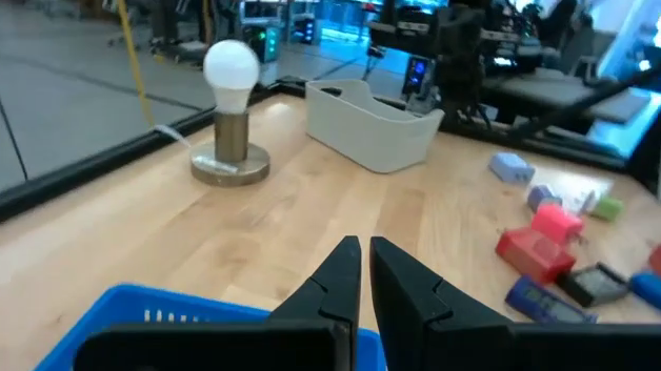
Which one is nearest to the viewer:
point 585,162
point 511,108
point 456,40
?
point 456,40

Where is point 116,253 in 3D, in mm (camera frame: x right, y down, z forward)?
(-185, 59, 293)

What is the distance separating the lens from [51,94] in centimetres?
265.3

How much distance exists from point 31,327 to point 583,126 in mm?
1011

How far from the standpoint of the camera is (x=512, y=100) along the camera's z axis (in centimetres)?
89.3

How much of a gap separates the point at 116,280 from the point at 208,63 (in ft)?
0.759

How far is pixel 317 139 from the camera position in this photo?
1.852ft

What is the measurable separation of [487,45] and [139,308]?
0.535m

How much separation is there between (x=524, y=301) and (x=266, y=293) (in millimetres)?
222

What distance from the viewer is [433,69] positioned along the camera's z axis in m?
0.681

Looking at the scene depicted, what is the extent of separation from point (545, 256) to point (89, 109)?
3.013m

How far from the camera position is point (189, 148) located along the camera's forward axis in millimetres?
478

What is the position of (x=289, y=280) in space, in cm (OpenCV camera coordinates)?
(-3.5, 8.2, 29.5)

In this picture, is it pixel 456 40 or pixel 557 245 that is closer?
pixel 557 245

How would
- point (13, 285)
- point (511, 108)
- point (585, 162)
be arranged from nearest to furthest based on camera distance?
point (13, 285), point (585, 162), point (511, 108)

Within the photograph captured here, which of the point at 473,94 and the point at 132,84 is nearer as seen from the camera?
the point at 473,94

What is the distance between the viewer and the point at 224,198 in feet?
1.273

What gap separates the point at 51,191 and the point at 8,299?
5.14 inches

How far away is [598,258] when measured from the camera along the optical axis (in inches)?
15.40

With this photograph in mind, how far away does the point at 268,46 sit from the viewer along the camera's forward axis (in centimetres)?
447.7

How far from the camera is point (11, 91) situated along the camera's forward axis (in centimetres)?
255.5

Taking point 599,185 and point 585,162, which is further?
point 585,162

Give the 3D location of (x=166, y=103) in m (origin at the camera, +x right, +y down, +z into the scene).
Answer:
(-1.368, -0.686, 2.846)
